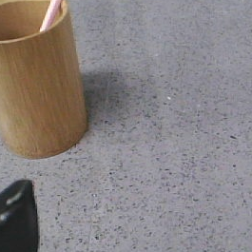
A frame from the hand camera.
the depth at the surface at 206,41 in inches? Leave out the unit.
21
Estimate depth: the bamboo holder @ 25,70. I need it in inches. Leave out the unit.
14
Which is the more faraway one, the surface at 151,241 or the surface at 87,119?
surface at 87,119
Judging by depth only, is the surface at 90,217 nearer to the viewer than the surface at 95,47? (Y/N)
Y.
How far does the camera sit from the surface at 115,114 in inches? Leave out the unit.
18
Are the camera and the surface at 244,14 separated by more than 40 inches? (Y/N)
N.
